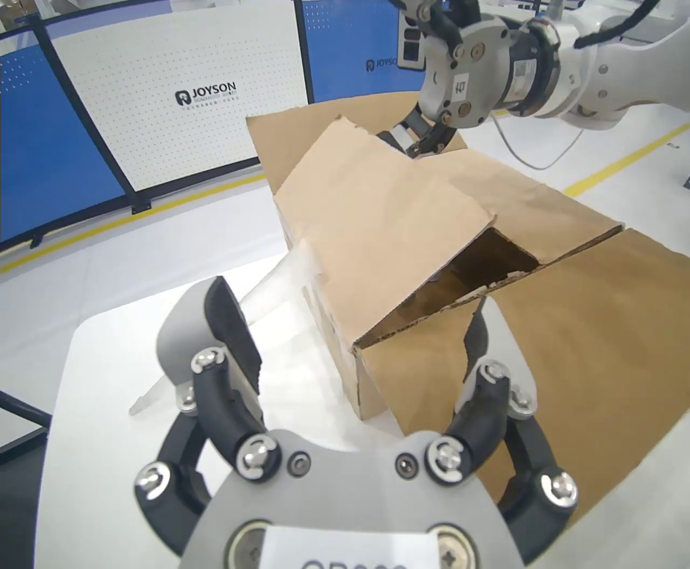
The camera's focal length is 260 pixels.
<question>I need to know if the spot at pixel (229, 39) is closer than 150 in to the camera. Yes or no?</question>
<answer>Yes</answer>
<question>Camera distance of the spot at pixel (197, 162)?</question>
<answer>1912 mm.</answer>
